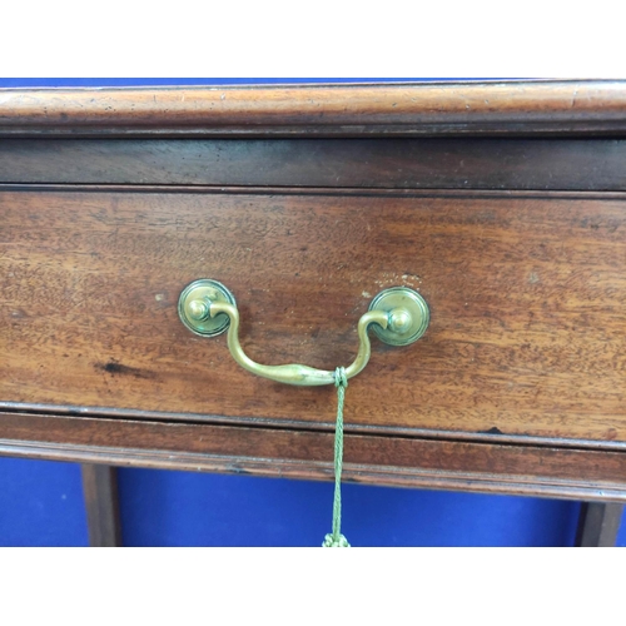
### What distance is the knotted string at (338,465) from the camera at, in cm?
34.2

